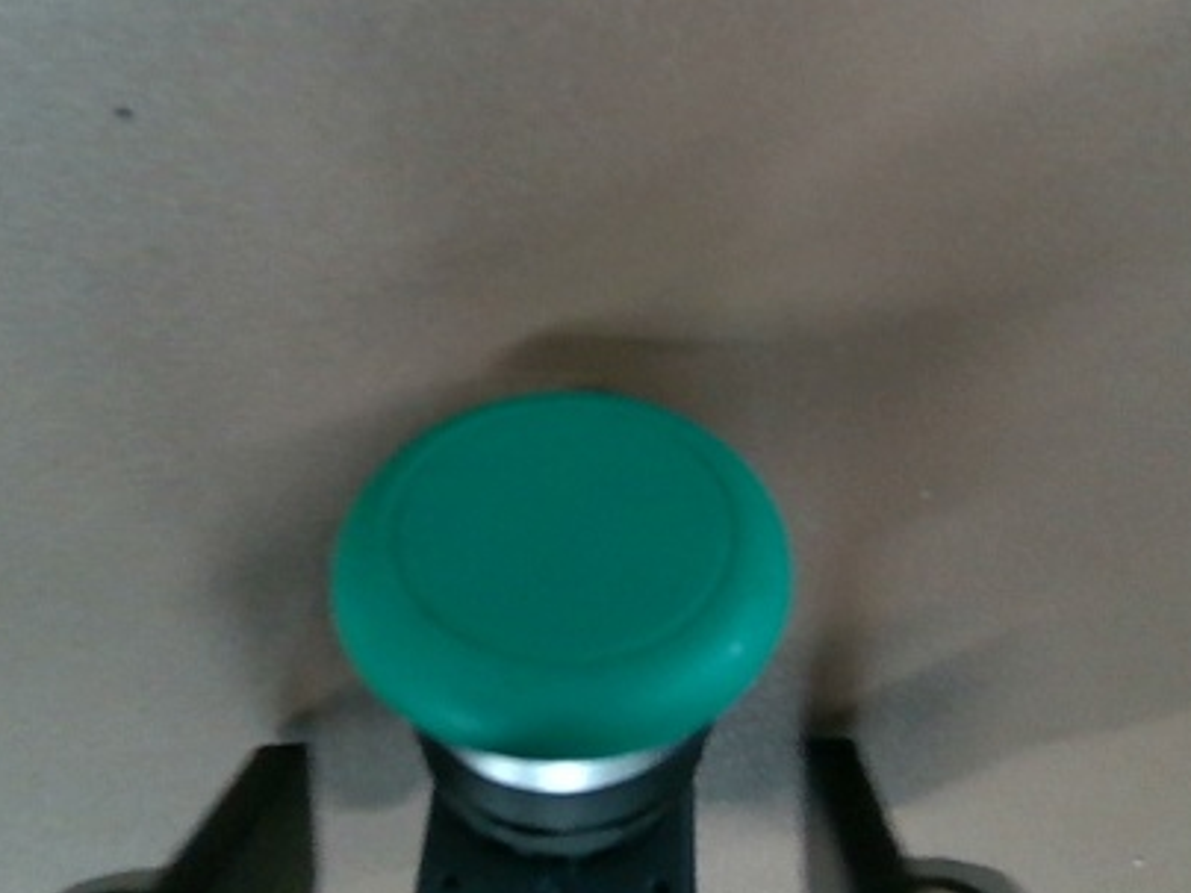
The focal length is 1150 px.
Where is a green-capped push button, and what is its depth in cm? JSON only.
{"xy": [567, 573], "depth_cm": 9.2}
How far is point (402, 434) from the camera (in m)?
0.120
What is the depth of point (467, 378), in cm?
11.6
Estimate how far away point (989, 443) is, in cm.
12.0
